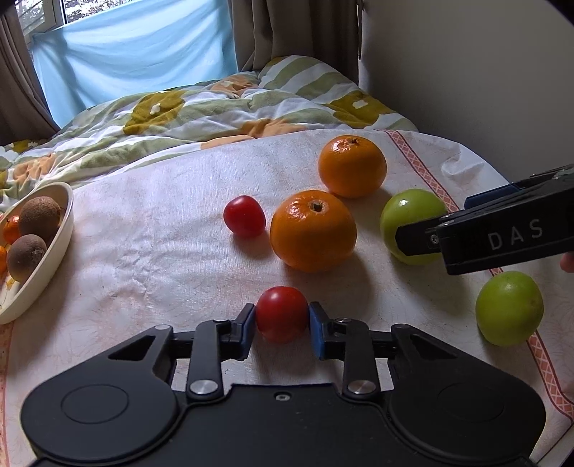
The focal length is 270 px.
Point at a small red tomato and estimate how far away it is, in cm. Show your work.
Position in the image: (282, 312)
Edges: (282, 286), (282, 343)
Size in pixels = 343 - 286 = 57 px
Real size ≈ 3.1 cm
Depth = focal length * real size / size in pixels = 270 * 3.1 / 57 = 14.7 cm
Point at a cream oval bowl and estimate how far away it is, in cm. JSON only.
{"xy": [53, 252], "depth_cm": 17.3}
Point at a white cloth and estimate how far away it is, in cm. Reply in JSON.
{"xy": [143, 234], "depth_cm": 21.9}
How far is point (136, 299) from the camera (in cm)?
17.8
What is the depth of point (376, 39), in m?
0.88
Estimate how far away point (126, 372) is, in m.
0.06
